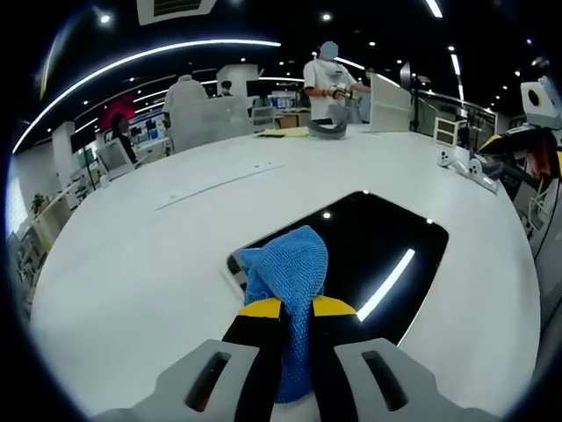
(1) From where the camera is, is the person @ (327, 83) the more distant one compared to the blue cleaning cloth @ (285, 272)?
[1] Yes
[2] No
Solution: 1
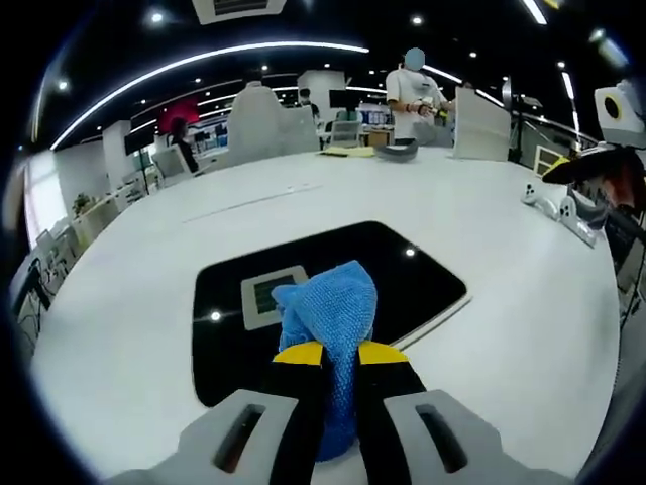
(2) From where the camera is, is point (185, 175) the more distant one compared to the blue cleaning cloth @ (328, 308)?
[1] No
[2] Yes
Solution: 2
